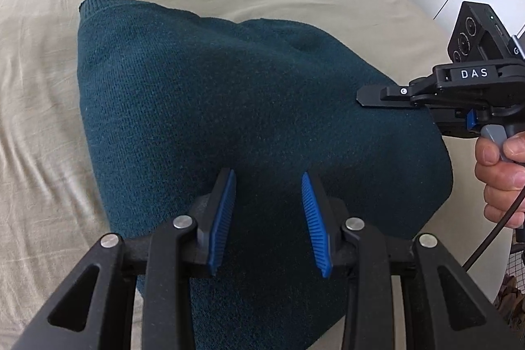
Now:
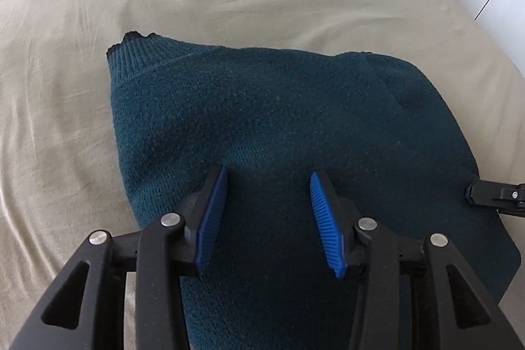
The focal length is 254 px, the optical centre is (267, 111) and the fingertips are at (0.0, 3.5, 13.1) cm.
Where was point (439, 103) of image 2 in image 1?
[344, 51]
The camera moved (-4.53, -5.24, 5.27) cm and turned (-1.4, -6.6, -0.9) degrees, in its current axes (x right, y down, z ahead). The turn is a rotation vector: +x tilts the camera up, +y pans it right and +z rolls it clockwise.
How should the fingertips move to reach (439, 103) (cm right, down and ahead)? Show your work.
Match in image 1: (344, 51)
Lens distortion: too large to triangulate
Depth ≈ 18.2 cm
Right of the camera ≈ 14.8 cm
Down from the camera ≈ -0.7 cm
From the fingertips = (right, down, depth) - fingertips = (14.8, -0.7, 18.2) - (0.0, 3.5, 13.1) = (14.8, -4.2, 5.1) cm
Would closing now pinch that exact spot? no
